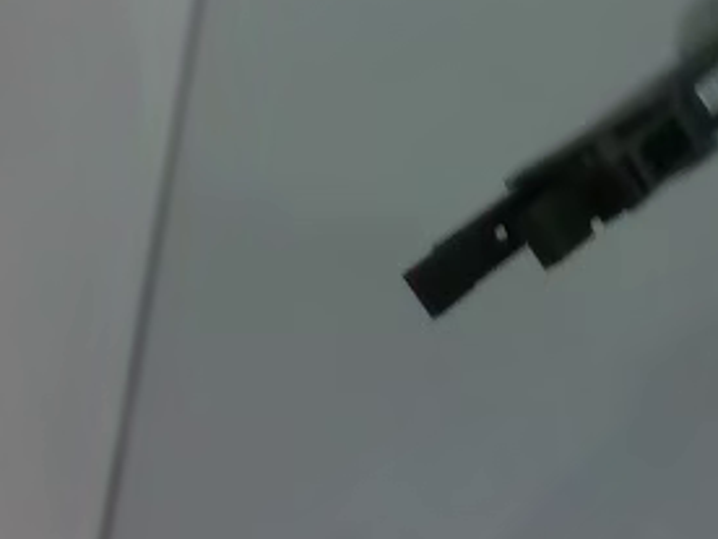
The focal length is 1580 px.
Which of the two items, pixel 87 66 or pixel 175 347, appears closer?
pixel 87 66

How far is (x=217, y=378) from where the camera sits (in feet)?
3.157

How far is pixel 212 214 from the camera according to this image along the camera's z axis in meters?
0.963

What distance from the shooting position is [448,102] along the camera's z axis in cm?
92.9

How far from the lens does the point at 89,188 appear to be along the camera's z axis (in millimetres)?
878

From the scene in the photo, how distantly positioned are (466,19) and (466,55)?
2.2cm

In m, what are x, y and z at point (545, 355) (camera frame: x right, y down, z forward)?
(0.108, 0.050, 0.918)

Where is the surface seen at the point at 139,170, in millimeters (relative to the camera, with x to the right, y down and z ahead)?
(-128, -58, 932)

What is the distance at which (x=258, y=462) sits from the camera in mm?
957

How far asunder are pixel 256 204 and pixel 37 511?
21.7cm

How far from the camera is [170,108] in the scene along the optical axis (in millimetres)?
956

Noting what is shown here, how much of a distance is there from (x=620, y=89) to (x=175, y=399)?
1.065 ft

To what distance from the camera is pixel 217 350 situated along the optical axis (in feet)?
3.157

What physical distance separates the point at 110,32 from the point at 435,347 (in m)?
0.259

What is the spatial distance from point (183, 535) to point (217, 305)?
0.139 metres

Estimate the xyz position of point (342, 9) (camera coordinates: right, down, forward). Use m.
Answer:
(-0.010, -0.156, 0.944)

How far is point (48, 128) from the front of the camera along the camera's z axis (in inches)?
32.39

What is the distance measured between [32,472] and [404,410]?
21.3cm

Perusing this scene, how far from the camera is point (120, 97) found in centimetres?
89.3
